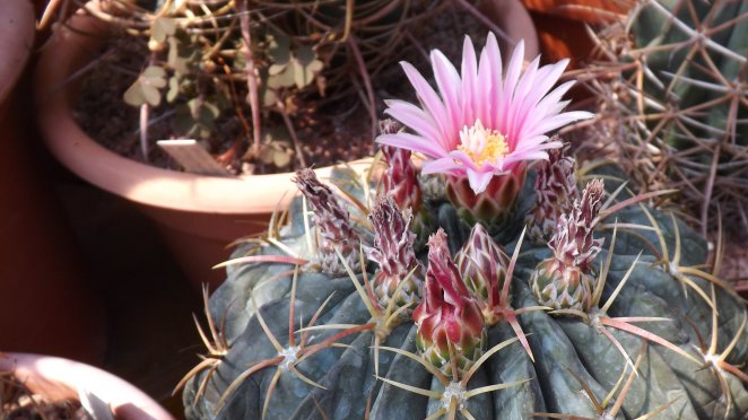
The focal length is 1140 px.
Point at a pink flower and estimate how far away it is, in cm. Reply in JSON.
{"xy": [484, 115], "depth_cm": 24.3}
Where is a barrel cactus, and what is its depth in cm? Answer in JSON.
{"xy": [472, 360], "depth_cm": 22.6}
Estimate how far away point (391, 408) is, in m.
0.23
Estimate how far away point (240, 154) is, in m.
0.35
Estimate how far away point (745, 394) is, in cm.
24.9
